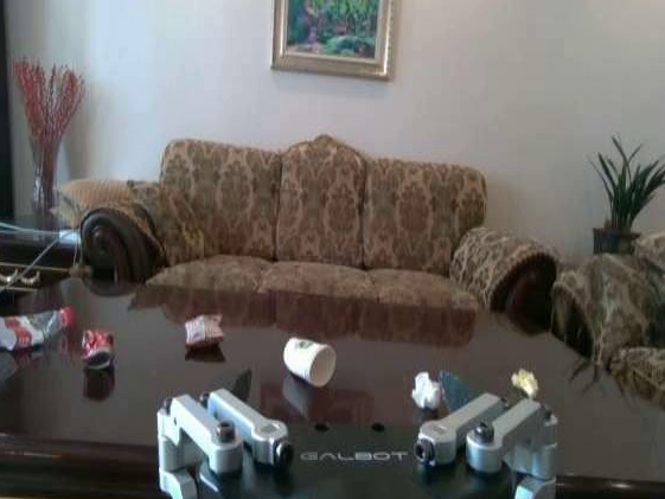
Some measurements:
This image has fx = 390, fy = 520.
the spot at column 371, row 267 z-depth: 2374 millimeters.
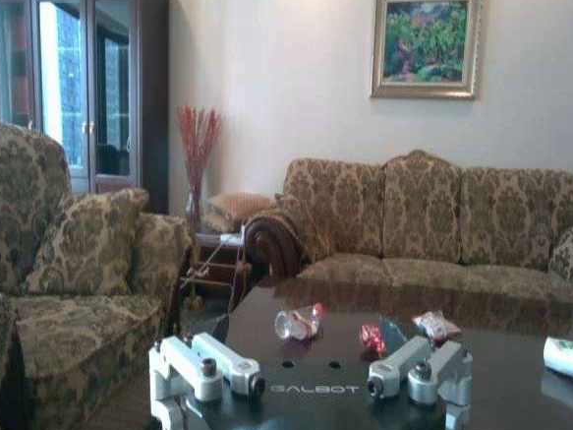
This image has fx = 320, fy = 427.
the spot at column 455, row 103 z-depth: 2522 millimeters.
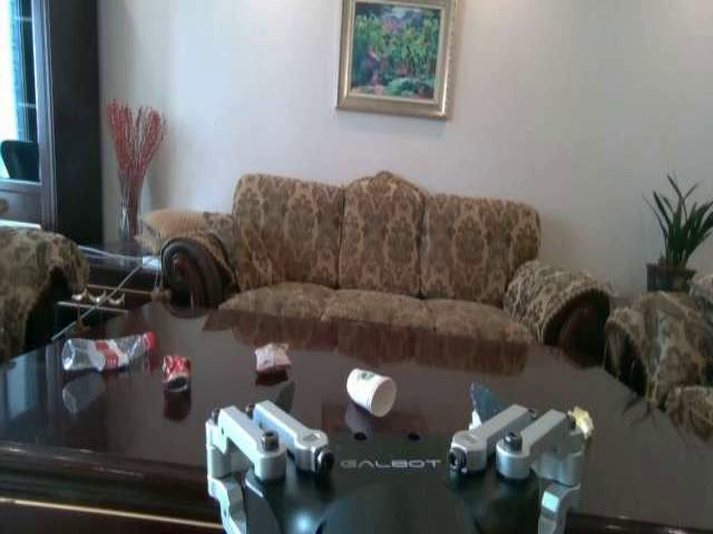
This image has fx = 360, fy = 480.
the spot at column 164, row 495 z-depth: 621 millimeters.
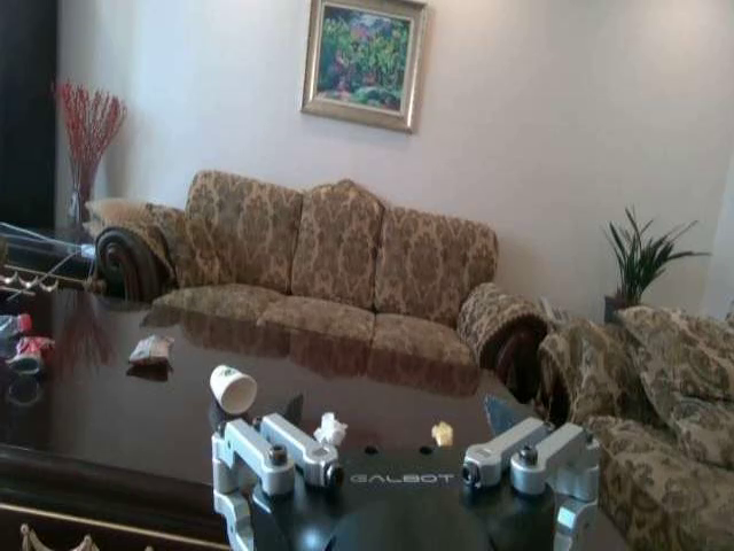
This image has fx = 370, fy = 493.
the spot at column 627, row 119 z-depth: 2608 millimeters.
